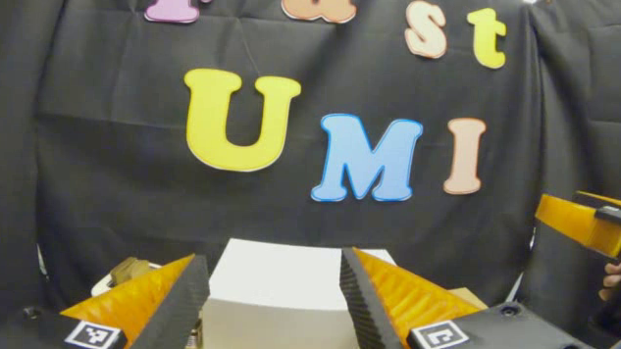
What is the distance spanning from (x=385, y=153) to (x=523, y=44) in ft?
3.03

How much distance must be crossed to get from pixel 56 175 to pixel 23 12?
59.5 cm

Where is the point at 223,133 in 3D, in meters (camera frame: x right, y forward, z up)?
(-0.260, 0.901, 0.134)

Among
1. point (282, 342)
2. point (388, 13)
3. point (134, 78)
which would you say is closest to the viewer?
point (282, 342)

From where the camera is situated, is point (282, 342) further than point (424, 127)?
No

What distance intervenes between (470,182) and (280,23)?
0.95 m

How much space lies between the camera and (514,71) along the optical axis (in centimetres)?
109.8

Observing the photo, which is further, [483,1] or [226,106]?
[483,1]

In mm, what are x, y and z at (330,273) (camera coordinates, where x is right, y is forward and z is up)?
(49, 695, -261)

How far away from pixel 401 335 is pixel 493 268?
1386 millimetres

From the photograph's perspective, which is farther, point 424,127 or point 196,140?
point 424,127

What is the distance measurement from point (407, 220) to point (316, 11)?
2.858ft

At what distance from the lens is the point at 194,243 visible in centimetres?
94.3

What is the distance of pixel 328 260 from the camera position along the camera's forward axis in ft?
2.48

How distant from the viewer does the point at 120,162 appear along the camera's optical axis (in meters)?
0.83

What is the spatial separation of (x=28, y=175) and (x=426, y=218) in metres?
1.35

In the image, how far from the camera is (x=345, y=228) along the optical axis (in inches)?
41.24

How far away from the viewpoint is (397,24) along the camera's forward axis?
0.97 m

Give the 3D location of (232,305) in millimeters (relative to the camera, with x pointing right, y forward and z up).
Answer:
(-137, 539, -290)

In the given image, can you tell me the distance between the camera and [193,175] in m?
0.90

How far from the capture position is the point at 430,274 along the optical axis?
1.13m

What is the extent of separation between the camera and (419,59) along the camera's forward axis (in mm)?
1011

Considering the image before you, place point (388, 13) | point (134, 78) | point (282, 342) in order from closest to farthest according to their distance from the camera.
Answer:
point (282, 342), point (134, 78), point (388, 13)
